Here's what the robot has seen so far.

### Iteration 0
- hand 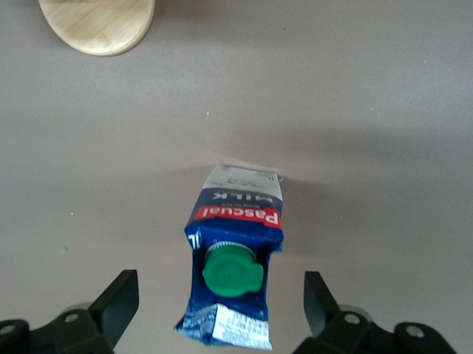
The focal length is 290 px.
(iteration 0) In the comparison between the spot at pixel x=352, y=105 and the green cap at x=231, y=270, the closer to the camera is the green cap at x=231, y=270.

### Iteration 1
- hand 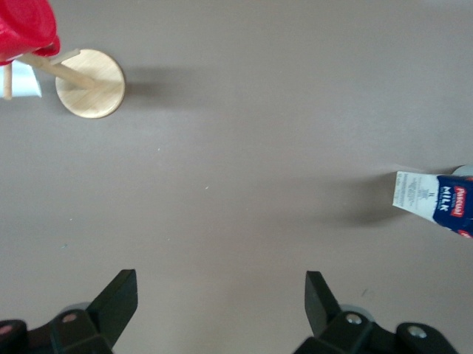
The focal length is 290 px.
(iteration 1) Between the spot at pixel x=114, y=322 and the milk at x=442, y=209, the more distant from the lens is the milk at x=442, y=209.
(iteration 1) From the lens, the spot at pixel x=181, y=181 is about 22.2 inches away.
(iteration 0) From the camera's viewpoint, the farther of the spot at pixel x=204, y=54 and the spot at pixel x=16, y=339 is the spot at pixel x=204, y=54.
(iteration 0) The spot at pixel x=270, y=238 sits 6.9 inches from the camera.
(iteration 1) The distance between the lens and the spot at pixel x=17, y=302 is 23.1 inches.
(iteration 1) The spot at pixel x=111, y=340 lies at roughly 5.0 inches from the camera.
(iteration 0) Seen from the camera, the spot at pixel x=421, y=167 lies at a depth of 13.5 inches.
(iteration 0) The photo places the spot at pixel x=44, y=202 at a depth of 14.9 inches.
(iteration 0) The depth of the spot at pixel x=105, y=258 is 15.6 inches.
